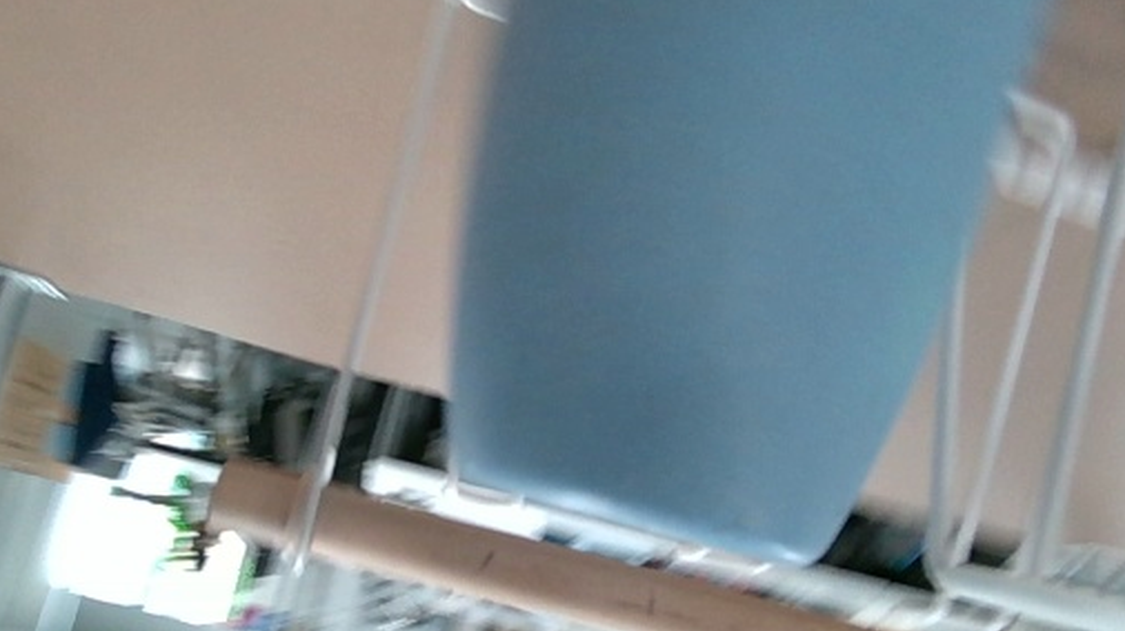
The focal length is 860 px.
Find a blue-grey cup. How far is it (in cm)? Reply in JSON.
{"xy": [741, 218], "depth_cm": 14.5}
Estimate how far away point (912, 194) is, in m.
0.147
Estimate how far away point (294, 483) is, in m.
0.157
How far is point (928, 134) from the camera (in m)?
0.146
